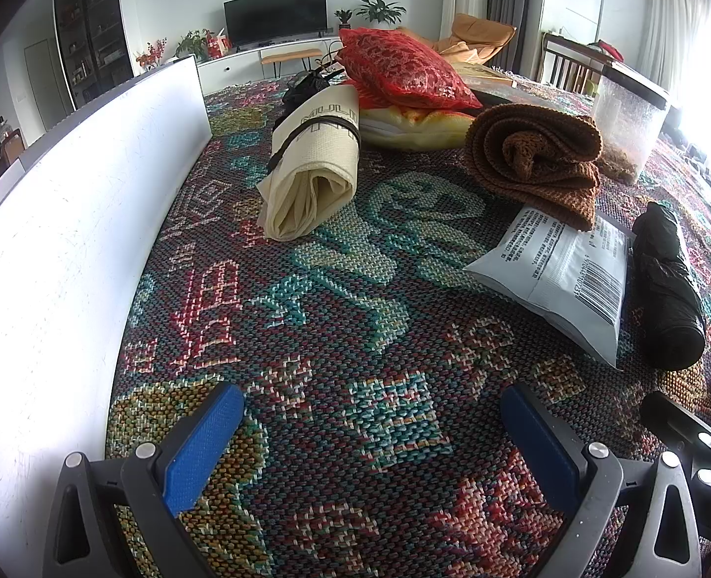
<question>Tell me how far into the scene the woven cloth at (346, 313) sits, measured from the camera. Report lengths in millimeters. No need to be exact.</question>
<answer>132 mm</answer>
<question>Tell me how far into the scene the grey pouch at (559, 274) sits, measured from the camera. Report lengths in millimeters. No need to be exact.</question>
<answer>113 mm</answer>
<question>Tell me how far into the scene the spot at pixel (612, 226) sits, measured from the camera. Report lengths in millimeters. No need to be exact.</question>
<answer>140 mm</answer>
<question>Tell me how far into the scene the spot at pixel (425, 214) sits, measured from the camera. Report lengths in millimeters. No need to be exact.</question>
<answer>173 mm</answer>
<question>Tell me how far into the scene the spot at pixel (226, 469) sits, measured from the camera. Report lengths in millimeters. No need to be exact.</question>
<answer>92 mm</answer>
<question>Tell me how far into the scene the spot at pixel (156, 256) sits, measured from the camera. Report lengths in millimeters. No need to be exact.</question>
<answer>163 mm</answer>
